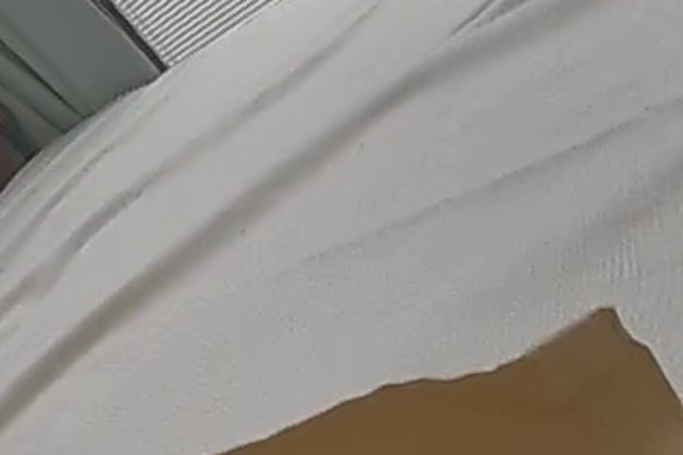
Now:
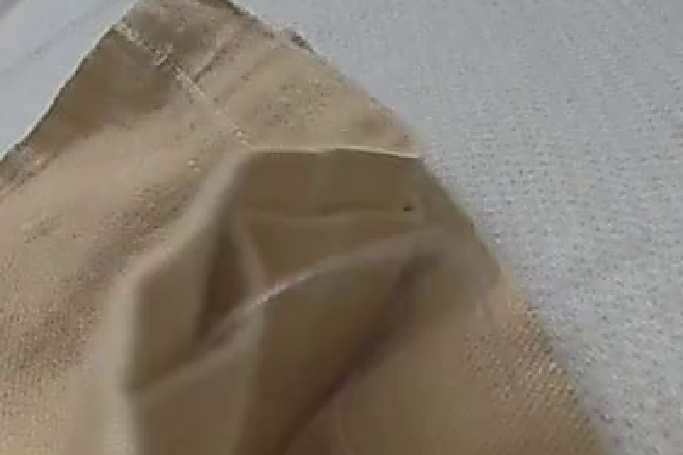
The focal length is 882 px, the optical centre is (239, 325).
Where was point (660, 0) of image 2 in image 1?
out of view
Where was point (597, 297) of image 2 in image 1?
out of view
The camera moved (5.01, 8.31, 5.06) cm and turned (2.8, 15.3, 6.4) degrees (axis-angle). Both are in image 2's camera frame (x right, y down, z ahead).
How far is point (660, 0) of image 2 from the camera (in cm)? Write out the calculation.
Match in image 1: out of view, so can't triangulate
Estimated depth ~ 12.4 cm
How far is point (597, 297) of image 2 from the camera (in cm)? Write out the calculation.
Match in image 1: out of view, so can't triangulate
Estimated depth ~ 9.5 cm
